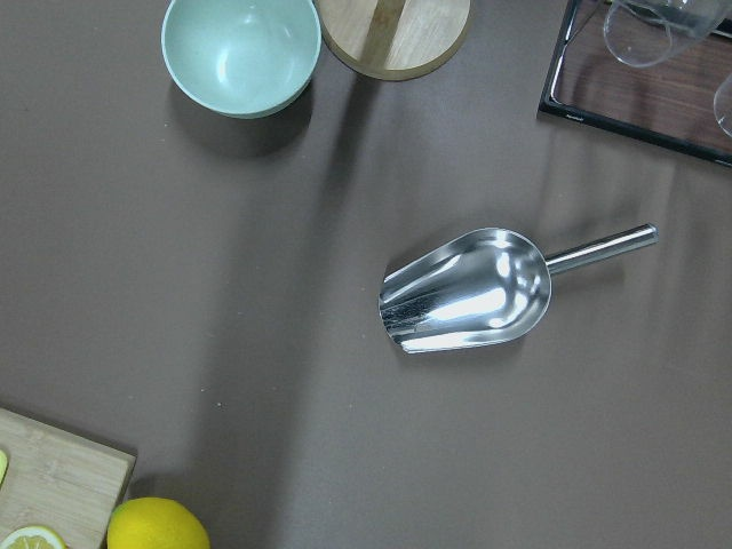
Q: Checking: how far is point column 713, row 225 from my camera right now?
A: About 49.3 centimeters.
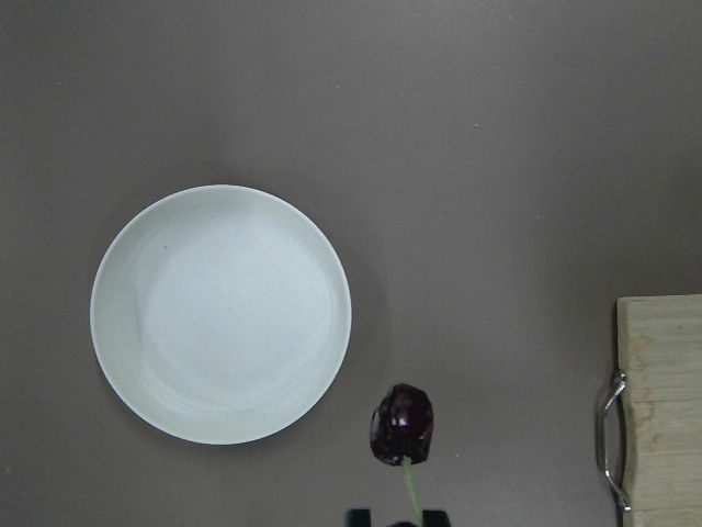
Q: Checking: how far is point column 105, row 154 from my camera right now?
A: About 41.2 centimeters.
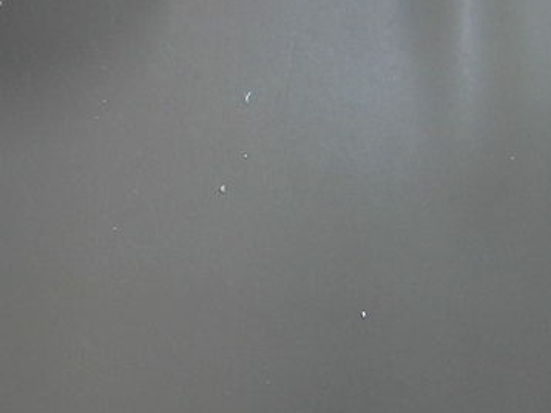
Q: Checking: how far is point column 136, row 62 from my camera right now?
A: About 41.1 centimeters.
